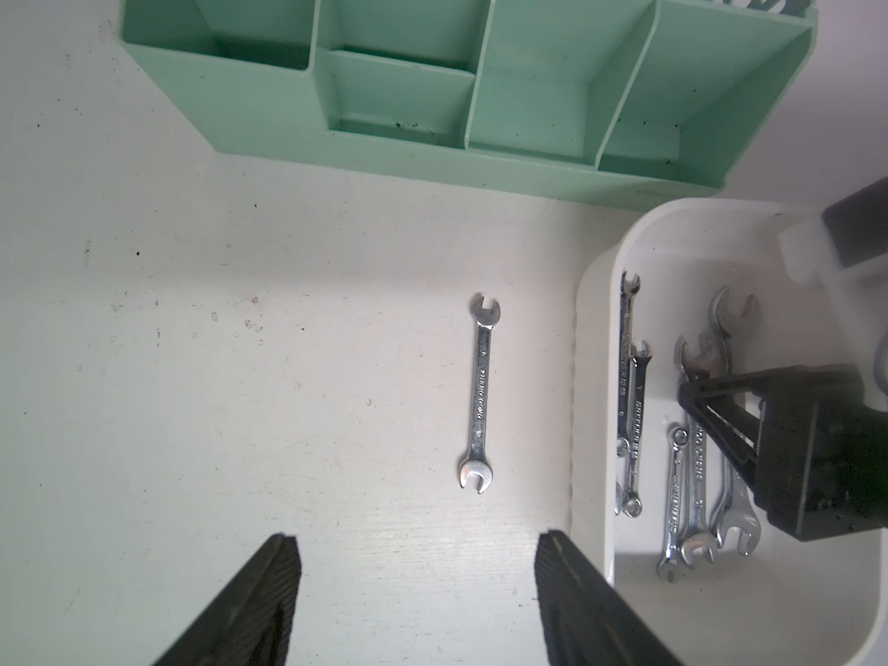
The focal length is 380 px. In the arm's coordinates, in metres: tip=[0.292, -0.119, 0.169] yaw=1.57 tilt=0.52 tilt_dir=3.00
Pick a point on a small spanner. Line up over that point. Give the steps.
Small spanner: at (677, 432)
Where the gripper would land: (402, 427)
Gap right in the image ≈ 0.194 m
Gap up in the image ≈ -0.006 m
Image right, in the arm's axes = (cos(yaw), sin(yaw)) = (cos(1.57), sin(1.57)) = (0.001, 1.000)
Image up, in the arm's axes = (-sin(yaw), cos(yaw)) = (-1.000, 0.001)
Move = gap right × image right + gap up × image up = 0.194 × (0.001, 1.000) + (-0.006) × (-1.000, 0.001) = (0.006, 0.194) m
New position = tip + move = (0.292, -0.119) + (0.006, 0.194) = (0.298, 0.075) m
Distance to move = √(0.006² + 0.194²) = 0.194 m
Lined up before the move (within 0.02 m)? 0.194 ≥ 0.02, so no
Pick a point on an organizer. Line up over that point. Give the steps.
Organizer: at (613, 102)
Where the gripper would land: (402, 427)
Gap right in the image ≈ 0.117 m
Gap up in the image ≈ 0.179 m
Image right, in the arm's axes = (cos(yaw), sin(yaw)) = (cos(1.57), sin(1.57)) = (0.001, 1.000)
Image up, in the arm's axes = (-sin(yaw), cos(yaw)) = (-1.000, 0.001)
Move = gap right × image right + gap up × image up = 0.117 × (0.001, 1.000) + 0.179 × (-1.000, 0.001) = (-0.179, 0.117) m
New position = tip + move = (0.292, -0.119) + (-0.179, 0.117) = (0.113, -0.002) m
Distance to move = √((-0.179)² + 0.117²) = 0.214 m
Lined up before the move (within 0.02 m)? 0.214 ≥ 0.02, so no
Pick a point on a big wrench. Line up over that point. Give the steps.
Big wrench: at (733, 514)
Where the gripper would land: (402, 427)
Gap right in the image ≈ 0.234 m
Gap up in the image ≈ -0.060 m
Image right, in the arm's axes = (cos(yaw), sin(yaw)) = (cos(1.57), sin(1.57)) = (0.001, 1.000)
Image up, in the arm's axes = (-sin(yaw), cos(yaw)) = (-1.000, 0.001)
Move = gap right × image right + gap up × image up = 0.234 × (0.001, 1.000) + (-0.060) × (-1.000, 0.001) = (0.060, 0.234) m
New position = tip + move = (0.292, -0.119) + (0.060, 0.234) = (0.352, 0.115) m
Distance to move = √(0.060² + 0.234²) = 0.242 m
Lined up before the move (within 0.02 m)? 0.242 ≥ 0.02, so no
